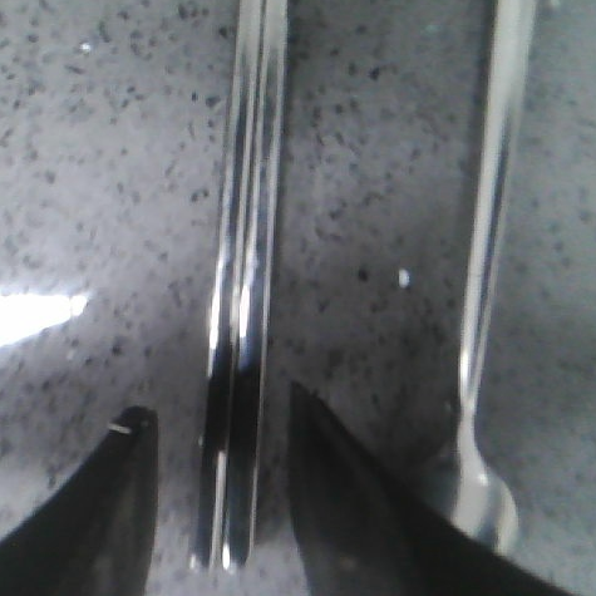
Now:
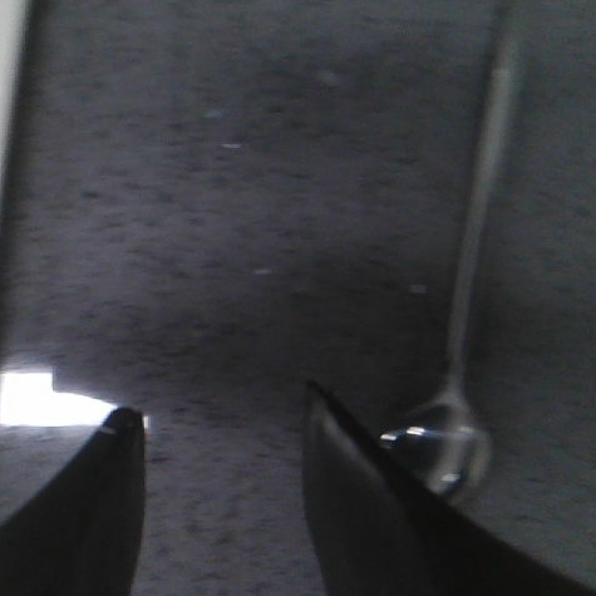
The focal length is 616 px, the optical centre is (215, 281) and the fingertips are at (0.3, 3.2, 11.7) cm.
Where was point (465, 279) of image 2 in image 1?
[480, 260]
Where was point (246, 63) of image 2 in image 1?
out of view
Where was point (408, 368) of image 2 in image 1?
[395, 399]
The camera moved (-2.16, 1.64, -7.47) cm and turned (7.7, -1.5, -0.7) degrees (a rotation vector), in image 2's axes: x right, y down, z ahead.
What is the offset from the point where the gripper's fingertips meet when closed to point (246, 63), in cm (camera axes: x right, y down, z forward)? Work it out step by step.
Same point in image 1: out of view, so can't triangulate
Depth ≈ 20.4 cm
Right of the camera = (x - centre x) × depth / focal length = (246 - 215) × 20.4 / 616 = 1.0 cm
Down from the camera = (y - centre y) × depth / focal length = (63 - 281) × 20.4 / 616 = -7.2 cm
Offset = (right, down, depth) - fingertips = (1.0, -7.2, 20.4) - (0.3, 3.2, 11.7) = (0.7, -10.4, 8.7) cm
Between the fingers? no
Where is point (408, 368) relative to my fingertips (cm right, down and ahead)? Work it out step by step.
Same point in image 1: (395, 399)
Lens distortion: small
Corrected for the turn = (395, 399) rotated by (-7.7, 1.5, 0.7) degrees = (418, 491)
Disparity in y = 491 - 368 = 123 px
Pixels from centre = 491 - 281 = 210 px
Depth = (focal length × move down - pixels from centre × move ahead) / disparity = (616 × 1.64 - 210 × (-7.47)) / 123 = (1010.24 - (-1568.7)) / 123 = 2578.94 / 123 = 21.0 cm
Right of the camera = (x - centre x) × depth / focal length = (408 - 215) × 21.0 / 616 = 6.6 cm
Down from the camera = (y - centre y) × depth / focal length = (368 - 281) × 21.0 / 616 = 3.0 cm
Offset = (right, down, depth) - fingertips = (6.6, 3.0, 21.0) - (0.3, 3.2, 11.7) = (6.3, -0.2, 9.3) cm
Between the fingers? no
